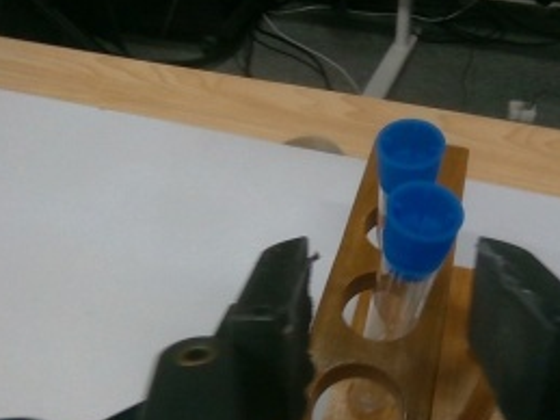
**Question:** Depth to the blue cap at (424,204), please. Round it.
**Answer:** The blue cap at (424,204) is at a depth of 4 inches.

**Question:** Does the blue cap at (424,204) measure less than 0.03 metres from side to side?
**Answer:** yes

